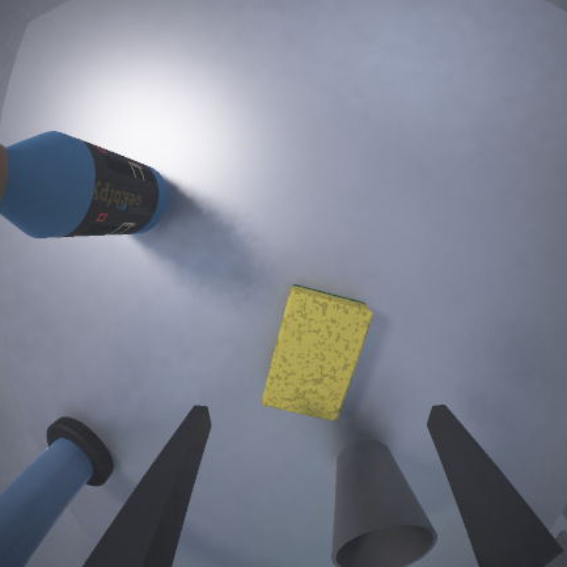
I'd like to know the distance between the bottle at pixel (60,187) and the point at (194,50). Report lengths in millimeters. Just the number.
178

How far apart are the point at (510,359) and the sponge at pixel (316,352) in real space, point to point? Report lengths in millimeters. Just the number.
186

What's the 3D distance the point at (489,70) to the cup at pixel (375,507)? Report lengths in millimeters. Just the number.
357

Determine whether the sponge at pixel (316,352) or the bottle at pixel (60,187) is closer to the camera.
bottle

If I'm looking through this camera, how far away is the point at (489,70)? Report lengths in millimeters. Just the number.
184

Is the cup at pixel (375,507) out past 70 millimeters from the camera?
yep

